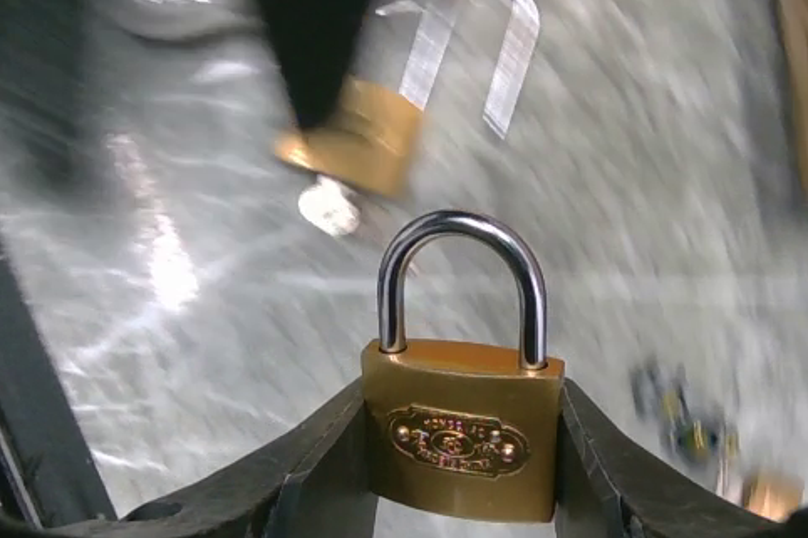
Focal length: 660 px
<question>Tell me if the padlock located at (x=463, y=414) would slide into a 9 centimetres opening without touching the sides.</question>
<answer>yes</answer>
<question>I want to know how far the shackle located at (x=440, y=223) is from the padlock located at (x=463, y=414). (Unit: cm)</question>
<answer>3.7 centimetres</answer>
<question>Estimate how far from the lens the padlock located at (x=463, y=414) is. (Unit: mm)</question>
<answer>125 millimetres</answer>
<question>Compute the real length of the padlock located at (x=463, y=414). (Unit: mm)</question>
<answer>59 millimetres</answer>
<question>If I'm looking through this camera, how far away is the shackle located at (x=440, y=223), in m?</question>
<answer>0.129 metres</answer>
